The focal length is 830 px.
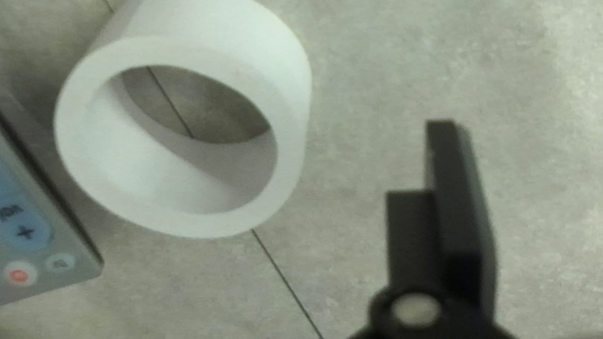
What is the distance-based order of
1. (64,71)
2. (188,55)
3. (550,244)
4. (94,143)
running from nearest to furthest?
(188,55)
(94,143)
(64,71)
(550,244)

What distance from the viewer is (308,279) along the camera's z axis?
0.993 feet

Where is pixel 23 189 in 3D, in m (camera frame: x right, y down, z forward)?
(-0.082, 0.006, 0.264)

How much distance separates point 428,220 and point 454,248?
2.0 cm

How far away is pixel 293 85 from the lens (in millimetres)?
231

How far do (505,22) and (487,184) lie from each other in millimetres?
58

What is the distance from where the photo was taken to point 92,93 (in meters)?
0.223

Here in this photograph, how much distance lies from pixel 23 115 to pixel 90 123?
51 millimetres

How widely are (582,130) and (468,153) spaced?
0.469 feet

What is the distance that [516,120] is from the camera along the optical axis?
0.866ft

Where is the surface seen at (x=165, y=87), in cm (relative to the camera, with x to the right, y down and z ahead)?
(-4.1, -2.5, 26.6)

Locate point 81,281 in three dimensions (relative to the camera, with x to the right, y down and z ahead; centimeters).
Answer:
(-7.0, 3.6, 28.5)

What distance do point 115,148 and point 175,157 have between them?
22 mm

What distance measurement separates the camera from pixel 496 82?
0.257 metres

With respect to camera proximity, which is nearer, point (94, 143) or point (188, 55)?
point (188, 55)

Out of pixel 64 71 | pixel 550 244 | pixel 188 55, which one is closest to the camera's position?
pixel 188 55

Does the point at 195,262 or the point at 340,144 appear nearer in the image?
the point at 340,144

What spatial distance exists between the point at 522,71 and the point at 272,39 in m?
0.078

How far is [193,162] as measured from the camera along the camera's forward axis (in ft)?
0.859

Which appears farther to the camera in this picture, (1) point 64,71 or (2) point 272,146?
(1) point 64,71

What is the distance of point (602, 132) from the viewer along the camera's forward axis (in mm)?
264

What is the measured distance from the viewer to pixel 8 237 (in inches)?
10.80

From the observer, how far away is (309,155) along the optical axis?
275mm
